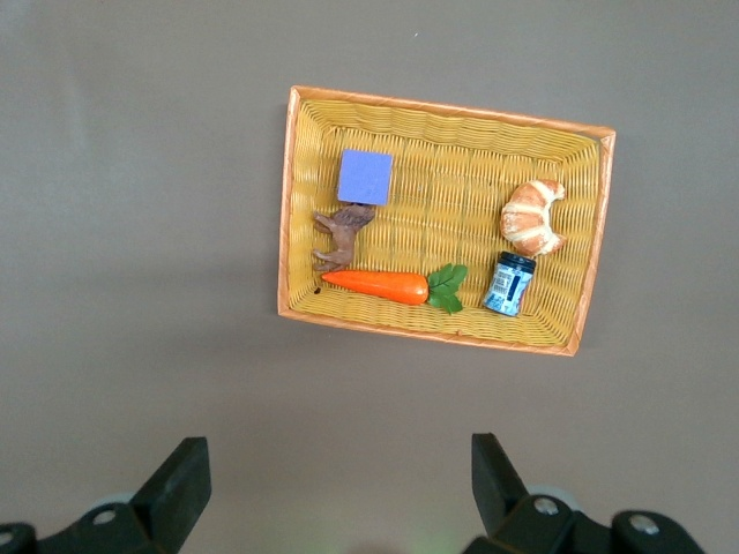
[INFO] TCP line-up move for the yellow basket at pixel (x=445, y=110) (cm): right by 10, up by 21
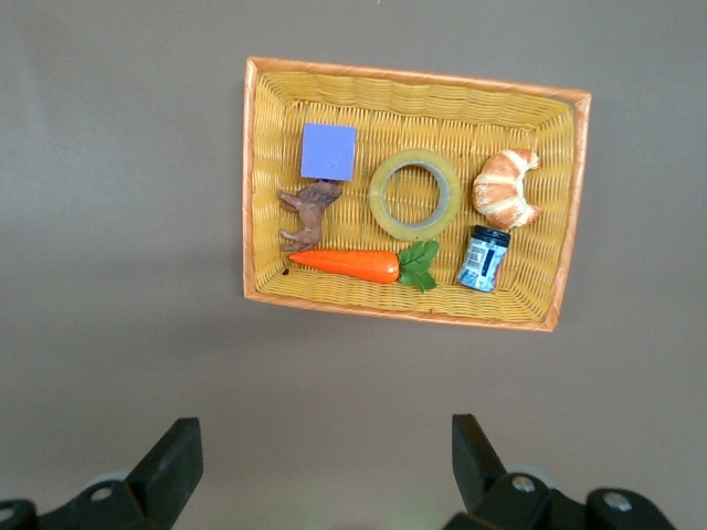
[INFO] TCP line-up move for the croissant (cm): right by 19, up by 12
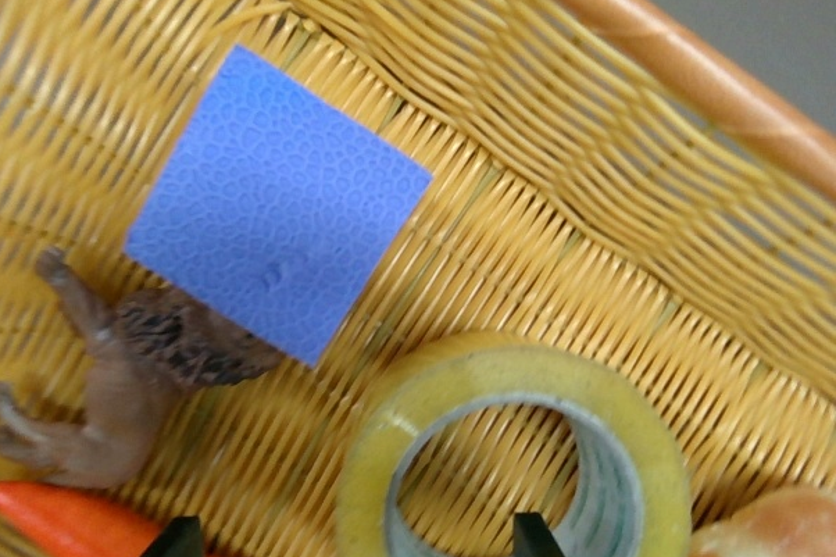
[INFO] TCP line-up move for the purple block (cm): left by 2, up by 9
